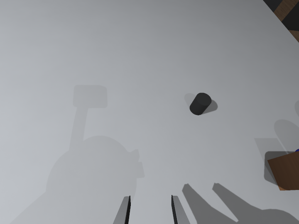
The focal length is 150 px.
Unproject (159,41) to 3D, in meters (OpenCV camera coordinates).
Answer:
(0.022, -0.160, 0.345)

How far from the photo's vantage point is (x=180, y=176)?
7.93 inches

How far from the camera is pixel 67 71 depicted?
27.1 centimetres

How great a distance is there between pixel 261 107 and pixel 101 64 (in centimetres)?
31.1

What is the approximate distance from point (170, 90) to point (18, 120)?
23.8cm

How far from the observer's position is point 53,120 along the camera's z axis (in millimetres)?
220

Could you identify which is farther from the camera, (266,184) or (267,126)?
(267,126)

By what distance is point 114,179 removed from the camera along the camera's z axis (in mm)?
191

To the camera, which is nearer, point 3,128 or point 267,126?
point 3,128

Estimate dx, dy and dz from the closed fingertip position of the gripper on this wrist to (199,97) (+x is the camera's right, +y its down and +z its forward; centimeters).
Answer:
(7.6, -8.5, 12.7)

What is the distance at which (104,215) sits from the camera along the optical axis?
0.561ft

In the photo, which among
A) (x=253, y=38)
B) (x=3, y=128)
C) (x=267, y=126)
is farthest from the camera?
(x=253, y=38)

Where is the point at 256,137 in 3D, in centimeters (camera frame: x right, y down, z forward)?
(17.5, 4.2, 24.6)

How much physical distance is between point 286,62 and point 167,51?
0.955 feet

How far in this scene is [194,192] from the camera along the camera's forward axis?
0.19 metres

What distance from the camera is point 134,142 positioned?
21.8 centimetres

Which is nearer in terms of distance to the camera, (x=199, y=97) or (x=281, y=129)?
(x=199, y=97)

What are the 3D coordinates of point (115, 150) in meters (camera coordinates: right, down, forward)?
(-0.046, 0.053, 0.209)

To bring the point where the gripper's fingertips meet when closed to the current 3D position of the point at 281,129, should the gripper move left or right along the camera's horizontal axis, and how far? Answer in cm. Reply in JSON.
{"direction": "right", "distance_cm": 22.7}

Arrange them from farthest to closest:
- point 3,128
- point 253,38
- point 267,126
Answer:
1. point 253,38
2. point 267,126
3. point 3,128

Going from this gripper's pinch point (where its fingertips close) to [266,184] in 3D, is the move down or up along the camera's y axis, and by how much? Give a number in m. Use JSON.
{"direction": "down", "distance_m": 0.038}

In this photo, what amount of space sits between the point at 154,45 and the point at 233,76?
181 mm

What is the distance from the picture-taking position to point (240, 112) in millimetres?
269

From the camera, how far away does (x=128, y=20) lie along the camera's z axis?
0.37m

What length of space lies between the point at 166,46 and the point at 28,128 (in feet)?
0.98

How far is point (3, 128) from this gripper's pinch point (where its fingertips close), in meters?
0.23

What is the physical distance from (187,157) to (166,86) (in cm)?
13.1
